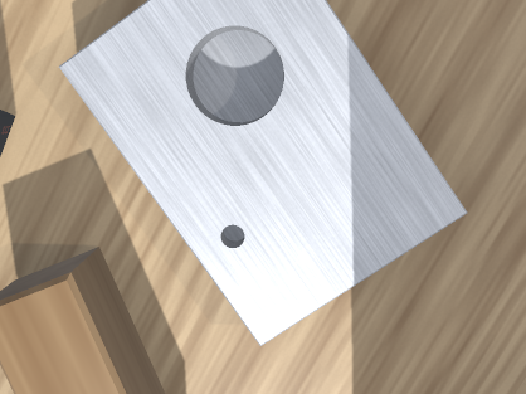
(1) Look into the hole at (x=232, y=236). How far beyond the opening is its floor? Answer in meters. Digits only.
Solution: 0.009
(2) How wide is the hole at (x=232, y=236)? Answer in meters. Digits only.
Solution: 0.007
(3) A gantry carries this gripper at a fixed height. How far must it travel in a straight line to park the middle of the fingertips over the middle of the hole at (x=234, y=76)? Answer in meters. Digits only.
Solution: 0.050
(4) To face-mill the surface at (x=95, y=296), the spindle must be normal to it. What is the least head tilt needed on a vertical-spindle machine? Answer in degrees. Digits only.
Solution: 90
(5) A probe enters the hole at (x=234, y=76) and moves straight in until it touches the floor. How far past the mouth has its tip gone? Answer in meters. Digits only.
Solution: 0.016
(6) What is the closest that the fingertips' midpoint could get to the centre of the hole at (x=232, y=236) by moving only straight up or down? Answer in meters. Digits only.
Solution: 0.003
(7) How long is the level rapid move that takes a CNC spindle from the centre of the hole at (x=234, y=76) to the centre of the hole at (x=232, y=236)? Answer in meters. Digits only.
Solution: 0.048
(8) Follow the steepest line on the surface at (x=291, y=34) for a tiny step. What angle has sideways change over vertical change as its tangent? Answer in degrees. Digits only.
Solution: 90
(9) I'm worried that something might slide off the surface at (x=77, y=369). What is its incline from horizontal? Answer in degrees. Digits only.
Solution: 0
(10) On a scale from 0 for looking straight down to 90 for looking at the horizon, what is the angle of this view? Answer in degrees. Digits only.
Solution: 10
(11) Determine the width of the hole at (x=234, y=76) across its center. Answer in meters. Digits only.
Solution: 0.029
